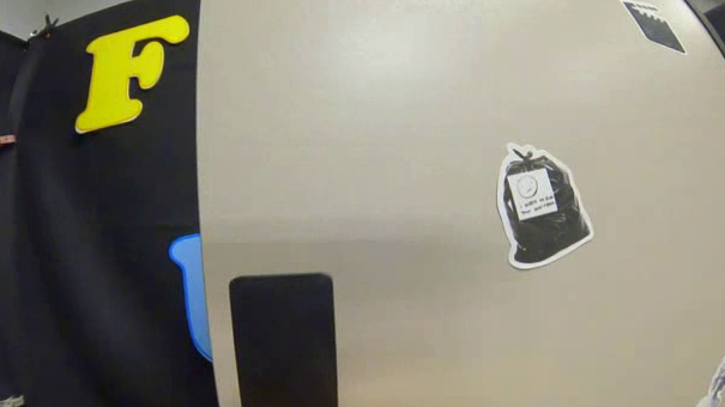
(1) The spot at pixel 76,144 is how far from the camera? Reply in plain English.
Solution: The spot at pixel 76,144 lies at roughly 67 cm from the camera.
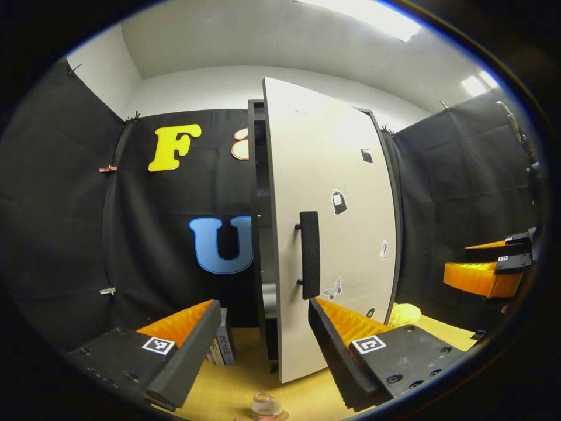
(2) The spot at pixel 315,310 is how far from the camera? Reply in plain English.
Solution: The spot at pixel 315,310 lies at roughly 13 cm from the camera.
